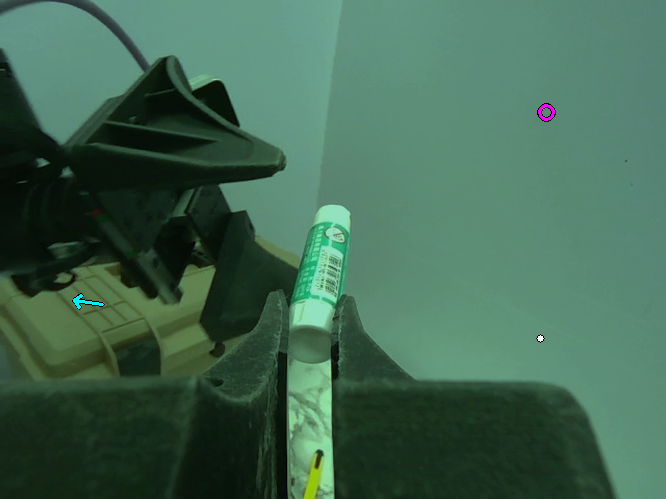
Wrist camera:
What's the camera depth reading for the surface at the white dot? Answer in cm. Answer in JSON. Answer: {"value_cm": 63.0}
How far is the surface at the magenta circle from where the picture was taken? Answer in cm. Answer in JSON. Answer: {"value_cm": 57.3}
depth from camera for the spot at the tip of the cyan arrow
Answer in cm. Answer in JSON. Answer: {"value_cm": 51.2}
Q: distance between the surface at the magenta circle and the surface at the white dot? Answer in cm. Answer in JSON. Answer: {"value_cm": 33.8}
